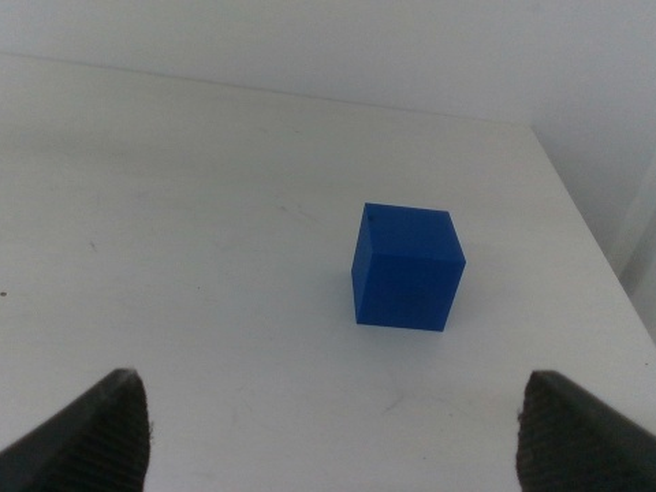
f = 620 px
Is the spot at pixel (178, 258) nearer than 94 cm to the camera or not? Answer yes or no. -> Yes
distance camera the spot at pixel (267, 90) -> 62 cm
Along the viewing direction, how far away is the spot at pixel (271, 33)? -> 59 cm
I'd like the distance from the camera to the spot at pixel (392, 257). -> 33 cm
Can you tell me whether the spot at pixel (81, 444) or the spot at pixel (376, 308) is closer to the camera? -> The spot at pixel (81, 444)
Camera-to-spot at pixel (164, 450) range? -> 27 cm
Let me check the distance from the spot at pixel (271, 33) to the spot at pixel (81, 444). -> 56 cm
